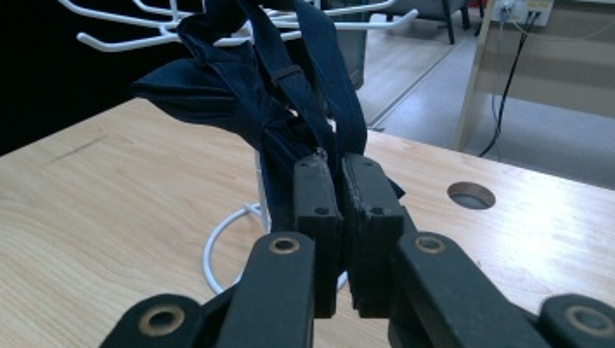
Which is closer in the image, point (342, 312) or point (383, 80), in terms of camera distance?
point (342, 312)

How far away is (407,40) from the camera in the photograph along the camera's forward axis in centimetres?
298.7

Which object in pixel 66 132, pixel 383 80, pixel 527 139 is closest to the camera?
pixel 66 132

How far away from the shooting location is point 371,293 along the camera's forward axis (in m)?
0.082

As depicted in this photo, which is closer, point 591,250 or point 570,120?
point 591,250

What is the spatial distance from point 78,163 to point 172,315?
0.496m

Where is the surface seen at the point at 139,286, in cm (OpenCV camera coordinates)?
(-14.2, 9.5, 31.7)

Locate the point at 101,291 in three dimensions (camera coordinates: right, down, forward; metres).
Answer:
(-0.172, 0.098, 0.313)

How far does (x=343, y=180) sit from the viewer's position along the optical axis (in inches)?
3.79

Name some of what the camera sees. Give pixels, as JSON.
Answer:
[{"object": "dark bow tie", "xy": [262, 82]}]

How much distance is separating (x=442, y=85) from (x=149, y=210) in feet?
7.090

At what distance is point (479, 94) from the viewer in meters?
1.473

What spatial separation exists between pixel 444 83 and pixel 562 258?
6.899 feet

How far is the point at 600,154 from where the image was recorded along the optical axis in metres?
1.630

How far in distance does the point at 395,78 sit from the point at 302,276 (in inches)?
95.63

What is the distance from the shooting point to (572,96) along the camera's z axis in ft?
4.149

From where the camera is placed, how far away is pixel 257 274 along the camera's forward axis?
64 mm

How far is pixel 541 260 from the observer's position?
13.16 inches
